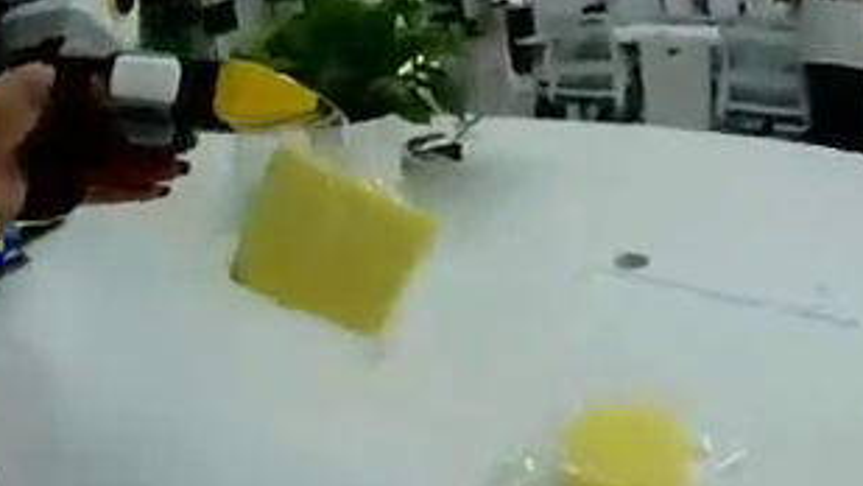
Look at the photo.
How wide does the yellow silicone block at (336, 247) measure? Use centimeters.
8 centimeters
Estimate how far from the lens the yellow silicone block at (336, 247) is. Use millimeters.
266 millimeters
